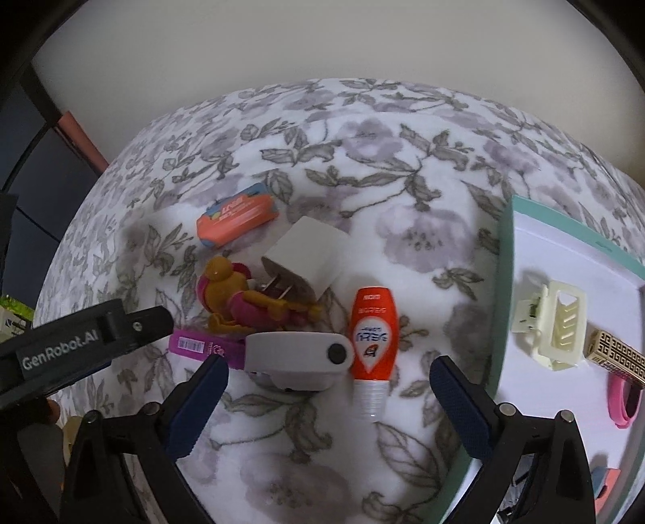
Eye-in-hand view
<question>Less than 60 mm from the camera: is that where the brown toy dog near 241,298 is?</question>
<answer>Nope.</answer>
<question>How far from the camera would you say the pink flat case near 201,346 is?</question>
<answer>153 mm.</answer>
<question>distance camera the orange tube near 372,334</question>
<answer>128 mm.</answer>
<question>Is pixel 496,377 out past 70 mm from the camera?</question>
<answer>Yep.</answer>
